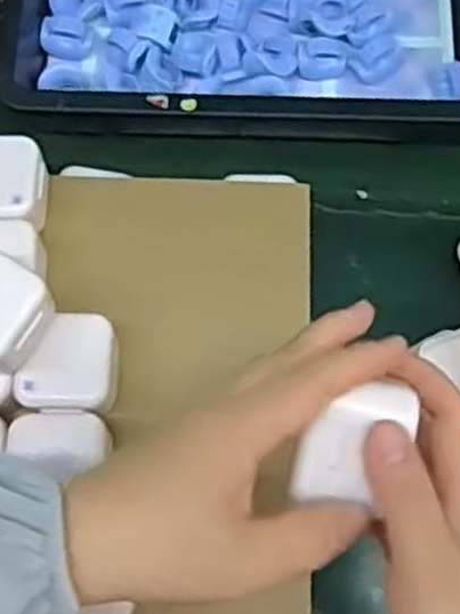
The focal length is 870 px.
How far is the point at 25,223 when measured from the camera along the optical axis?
51.3 centimetres

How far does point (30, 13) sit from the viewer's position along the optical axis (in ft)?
2.038

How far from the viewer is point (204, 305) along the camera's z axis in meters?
0.521

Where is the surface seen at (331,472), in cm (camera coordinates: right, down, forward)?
(3.9, 6.3, 34.3)

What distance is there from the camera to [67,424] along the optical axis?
1.590 feet

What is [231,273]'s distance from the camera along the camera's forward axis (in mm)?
533

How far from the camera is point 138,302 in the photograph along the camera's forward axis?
52.1 centimetres

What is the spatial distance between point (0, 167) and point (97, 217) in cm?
6.9

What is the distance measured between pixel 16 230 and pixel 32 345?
0.071m

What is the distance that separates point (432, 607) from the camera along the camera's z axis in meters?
0.323

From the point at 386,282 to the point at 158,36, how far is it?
24.5 cm

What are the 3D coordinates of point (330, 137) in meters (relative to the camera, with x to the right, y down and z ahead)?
(0.074, -0.125, 0.630)

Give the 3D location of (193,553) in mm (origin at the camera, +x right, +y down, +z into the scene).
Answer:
(-13, 87, 319)

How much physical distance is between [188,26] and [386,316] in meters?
0.259

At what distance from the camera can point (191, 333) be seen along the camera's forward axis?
1.677 feet

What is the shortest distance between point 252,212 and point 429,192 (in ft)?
0.496

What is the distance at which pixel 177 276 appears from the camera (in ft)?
1.745
